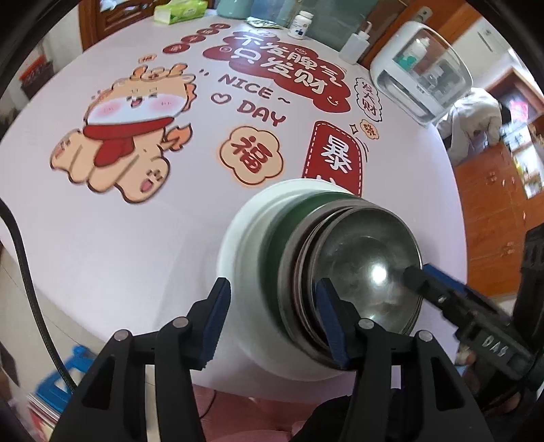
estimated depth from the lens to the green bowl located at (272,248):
18 centimetres
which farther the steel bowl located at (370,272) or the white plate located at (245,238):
the white plate
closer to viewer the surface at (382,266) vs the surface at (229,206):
the surface at (382,266)
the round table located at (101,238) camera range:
16 centimetres
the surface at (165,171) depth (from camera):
20 centimetres
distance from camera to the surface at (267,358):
17 centimetres
